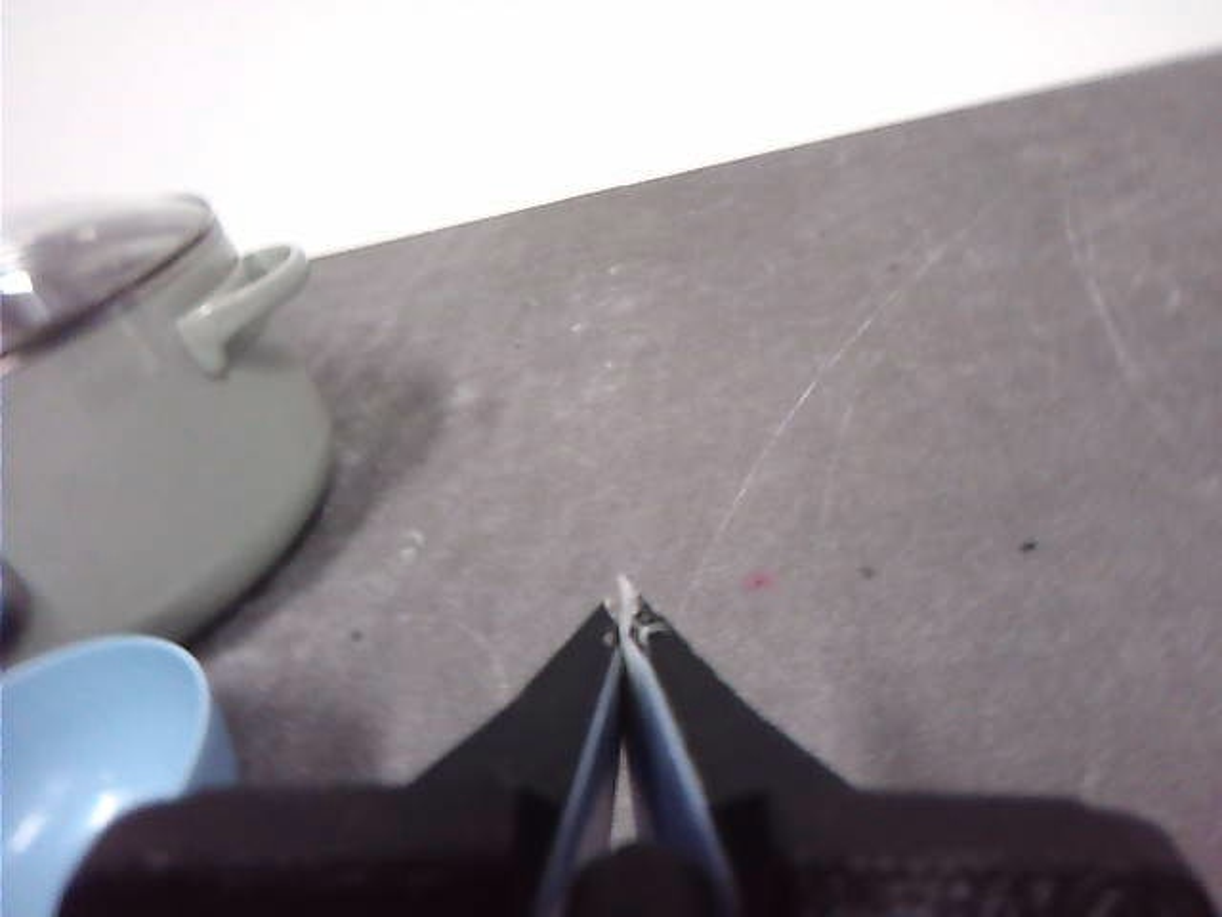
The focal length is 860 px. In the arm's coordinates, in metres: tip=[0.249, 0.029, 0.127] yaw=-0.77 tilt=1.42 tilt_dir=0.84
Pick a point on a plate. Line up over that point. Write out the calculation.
Plate: pixel (94, 755)
Spot straight below the gripper: below the picture
Gap right in the picture: about -0.199 m
Gap up in the picture: about 0.091 m
Picture right, in the arm's axes = (cos(yaw), sin(yaw)) = (cos(-0.77), sin(-0.77)) = (0.718, -0.696)
Picture up, in the arm's axes = (-sin(yaw), cos(yaw)) = (0.696, 0.718)
Move = gap right * picture right + gap up * picture up = -0.199 * (0.718, -0.696) + 0.091 * (0.696, 0.718) = (-0.080, 0.204) m
Target = tip + move = (0.249, 0.029) + (-0.080, 0.204) = (0.169, 0.233) m
Distance to move = sqrt((-0.080)^2 + 0.204^2) = 0.219 m
Lined up before the move (within 0.02 m)? 0.219 >= 0.02, so no
